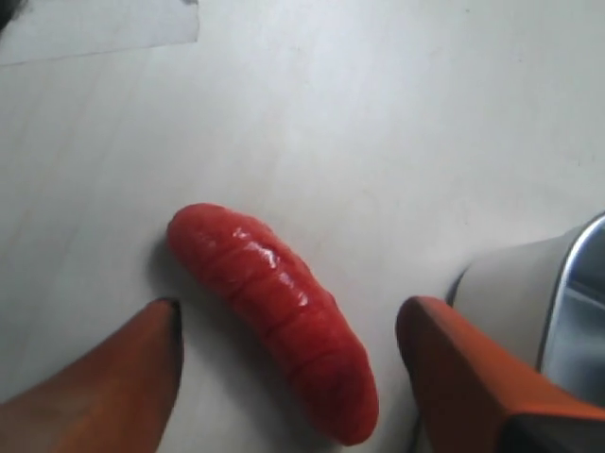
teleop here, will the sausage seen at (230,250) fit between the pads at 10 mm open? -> No
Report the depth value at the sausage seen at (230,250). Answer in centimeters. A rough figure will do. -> Approx. 14 cm
